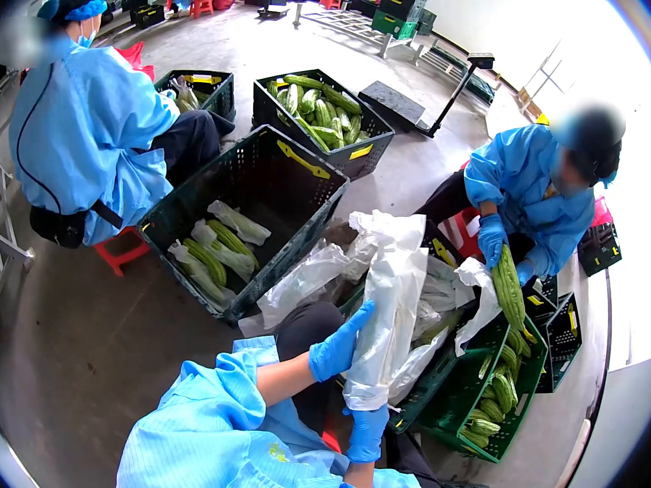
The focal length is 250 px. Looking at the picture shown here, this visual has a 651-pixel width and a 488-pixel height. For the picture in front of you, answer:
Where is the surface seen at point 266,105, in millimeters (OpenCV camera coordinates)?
(-266, -644, 1015)

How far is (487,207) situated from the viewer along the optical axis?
25.81 inches

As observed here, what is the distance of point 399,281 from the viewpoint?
1.308 ft

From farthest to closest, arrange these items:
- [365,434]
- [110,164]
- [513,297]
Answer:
1. [513,297]
2. [110,164]
3. [365,434]

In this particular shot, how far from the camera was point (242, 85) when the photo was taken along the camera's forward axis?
1488mm

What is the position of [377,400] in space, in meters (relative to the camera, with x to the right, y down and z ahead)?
(0.091, 0.259, 0.353)

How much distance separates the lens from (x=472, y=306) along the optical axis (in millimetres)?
874

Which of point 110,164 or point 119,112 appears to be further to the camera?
point 110,164

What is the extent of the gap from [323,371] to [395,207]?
0.973 metres

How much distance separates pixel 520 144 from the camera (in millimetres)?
567

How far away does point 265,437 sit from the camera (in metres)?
0.238

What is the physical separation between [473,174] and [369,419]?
746mm

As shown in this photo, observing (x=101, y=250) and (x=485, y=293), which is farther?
(x=101, y=250)

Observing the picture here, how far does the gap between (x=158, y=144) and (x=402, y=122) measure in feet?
4.729

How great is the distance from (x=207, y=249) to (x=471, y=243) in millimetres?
1171

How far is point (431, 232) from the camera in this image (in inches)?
35.16

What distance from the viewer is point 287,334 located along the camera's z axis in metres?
0.463

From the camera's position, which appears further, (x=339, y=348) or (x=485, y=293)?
(x=485, y=293)

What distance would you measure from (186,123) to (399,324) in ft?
2.414

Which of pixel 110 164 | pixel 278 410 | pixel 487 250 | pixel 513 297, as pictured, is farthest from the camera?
pixel 487 250

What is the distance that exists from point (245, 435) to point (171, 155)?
729mm

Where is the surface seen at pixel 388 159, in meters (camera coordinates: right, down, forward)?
(0.366, -0.481, 1.345)

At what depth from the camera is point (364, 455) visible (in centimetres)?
30.9
